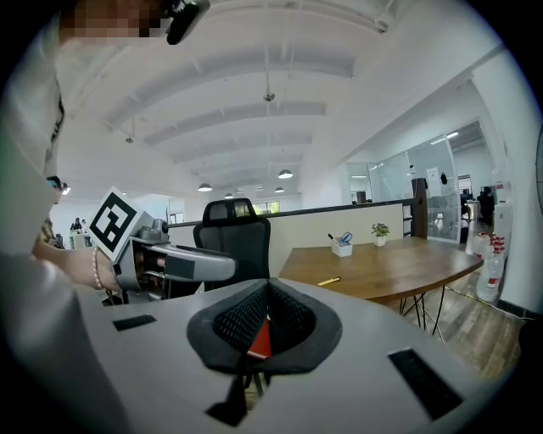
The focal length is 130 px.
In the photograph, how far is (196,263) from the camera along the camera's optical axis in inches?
4.83

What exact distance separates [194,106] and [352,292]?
13.221 ft

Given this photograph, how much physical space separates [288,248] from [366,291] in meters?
0.665

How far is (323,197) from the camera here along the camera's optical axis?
4392 mm

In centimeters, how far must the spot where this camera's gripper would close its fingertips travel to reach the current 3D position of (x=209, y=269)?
6.3

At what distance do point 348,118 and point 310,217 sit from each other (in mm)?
2852

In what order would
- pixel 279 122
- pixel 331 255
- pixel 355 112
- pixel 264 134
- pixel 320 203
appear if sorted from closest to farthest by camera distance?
pixel 331 255 < pixel 355 112 < pixel 279 122 < pixel 264 134 < pixel 320 203

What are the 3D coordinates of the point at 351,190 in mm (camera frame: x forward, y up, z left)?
(3765, 788, -2712)

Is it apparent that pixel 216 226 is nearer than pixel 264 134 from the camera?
Yes

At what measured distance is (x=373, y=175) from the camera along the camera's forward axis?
11.748 ft

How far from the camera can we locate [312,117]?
124.35 inches

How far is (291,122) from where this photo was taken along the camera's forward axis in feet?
11.007

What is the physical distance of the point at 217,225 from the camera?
84.0cm

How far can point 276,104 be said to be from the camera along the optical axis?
106.19 inches

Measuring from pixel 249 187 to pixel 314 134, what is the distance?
3.833m

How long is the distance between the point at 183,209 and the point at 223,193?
2103 millimetres

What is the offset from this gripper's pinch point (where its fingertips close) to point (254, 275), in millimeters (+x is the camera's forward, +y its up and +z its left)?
(699, -356, 96)

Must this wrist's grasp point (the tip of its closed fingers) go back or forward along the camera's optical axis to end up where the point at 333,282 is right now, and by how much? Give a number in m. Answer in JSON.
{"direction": "forward", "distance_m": 0.326}

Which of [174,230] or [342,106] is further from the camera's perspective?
[342,106]

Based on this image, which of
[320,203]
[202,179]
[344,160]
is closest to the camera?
[344,160]

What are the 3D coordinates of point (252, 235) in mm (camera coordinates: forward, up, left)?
(854, -143, 116)

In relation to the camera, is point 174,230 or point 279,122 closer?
point 174,230

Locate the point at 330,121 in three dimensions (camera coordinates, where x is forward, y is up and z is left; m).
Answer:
(2.915, 2.587, -1.703)

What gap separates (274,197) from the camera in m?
6.261

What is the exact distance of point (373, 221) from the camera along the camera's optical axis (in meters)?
0.977

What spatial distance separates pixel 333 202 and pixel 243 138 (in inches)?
141.35

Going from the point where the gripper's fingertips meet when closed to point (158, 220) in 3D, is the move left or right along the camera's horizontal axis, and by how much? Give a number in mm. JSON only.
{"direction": "left", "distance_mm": 155}
